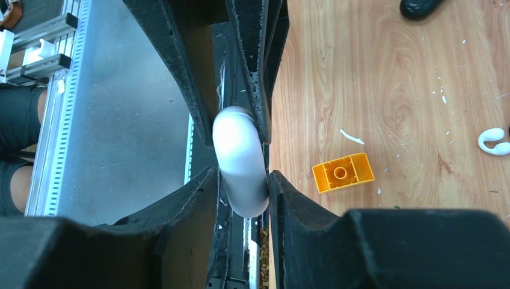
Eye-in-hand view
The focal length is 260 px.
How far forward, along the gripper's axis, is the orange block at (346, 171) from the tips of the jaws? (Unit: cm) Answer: Looks like 7.3 cm.
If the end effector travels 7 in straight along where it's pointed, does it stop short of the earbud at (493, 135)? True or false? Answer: False
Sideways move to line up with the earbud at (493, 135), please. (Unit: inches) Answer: Probably 9.7 in to the right.
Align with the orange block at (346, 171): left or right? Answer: It's right for the orange block at (346, 171).
